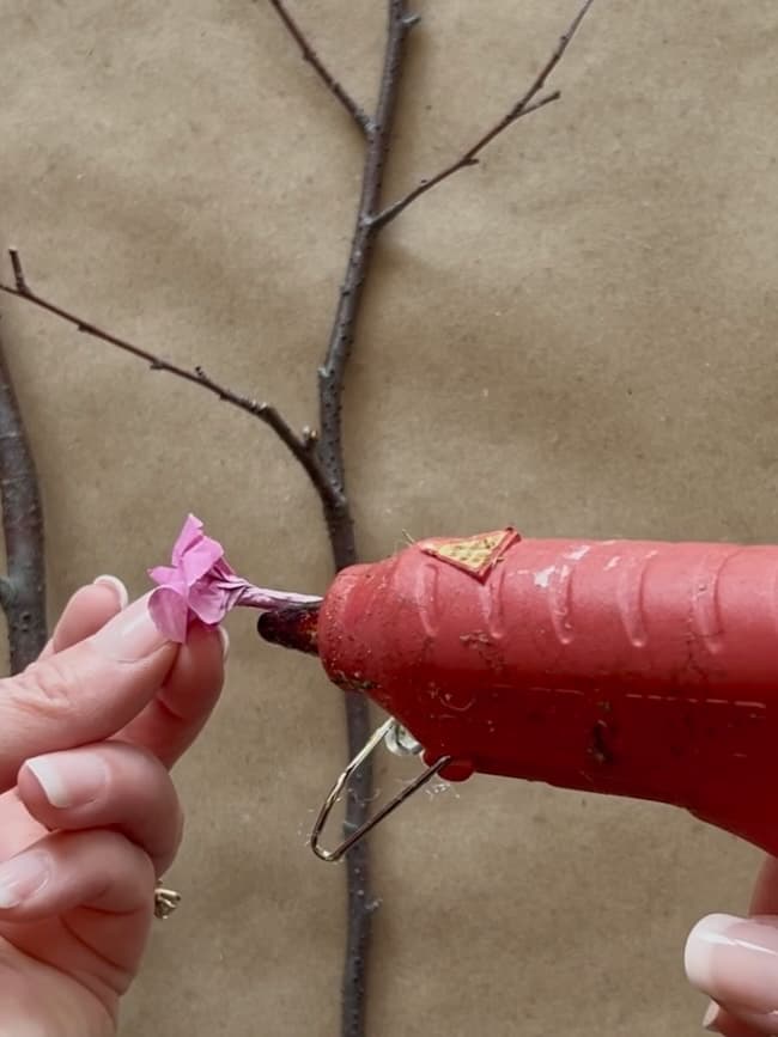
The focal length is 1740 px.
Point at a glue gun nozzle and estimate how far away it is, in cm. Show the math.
Position in the image: (291, 628)
Edges: (256, 623), (316, 632)
Apparent size = √((316 − 256)² + (632 − 623)²) = 61 px
Actual size ≈ 1.0 cm
Depth = focal length × actual size ÷ apparent size = 1740 × 1.0 ÷ 61 = 28.5 cm
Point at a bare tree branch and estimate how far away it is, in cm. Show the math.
Position in the image: (340, 517)
Edges: (347, 1034), (390, 0)
Apparent size = √((390 − 347)² + (1034 − 0)²) = 1035 px
Actual size ≈ 26.5 cm
Depth = focal length × actual size ÷ apparent size = 1740 × 26.5 ÷ 1035 = 44.6 cm
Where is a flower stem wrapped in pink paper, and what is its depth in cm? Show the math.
Position in the image: (205, 586)
Edges: (152, 579), (320, 599)
Apparent size = √((320 − 152)² + (599 − 579)²) = 169 px
Actual size ≈ 3.0 cm
Depth = focal length × actual size ÷ apparent size = 1740 × 3.0 ÷ 169 = 30.9 cm
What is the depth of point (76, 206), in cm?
46.9
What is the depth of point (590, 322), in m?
0.445
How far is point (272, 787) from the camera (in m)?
0.460
